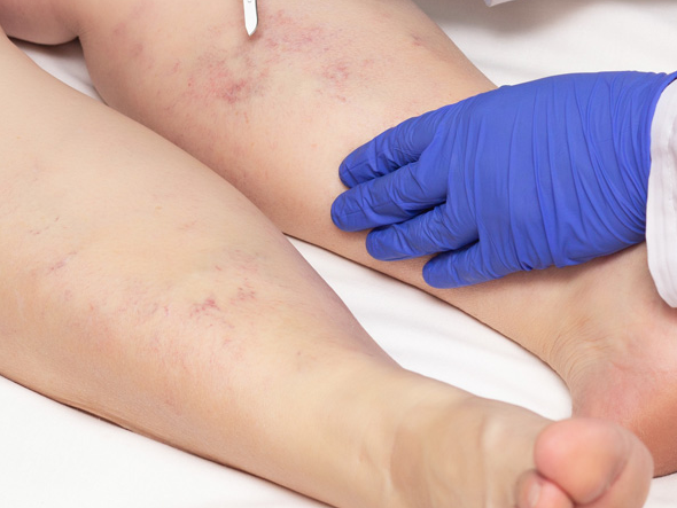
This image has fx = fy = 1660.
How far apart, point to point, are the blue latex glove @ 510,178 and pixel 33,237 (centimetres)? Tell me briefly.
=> Straight line: 24 centimetres.
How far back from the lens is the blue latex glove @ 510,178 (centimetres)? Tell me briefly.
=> The depth is 89 centimetres.
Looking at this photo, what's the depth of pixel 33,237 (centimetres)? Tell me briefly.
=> About 82 centimetres from the camera.
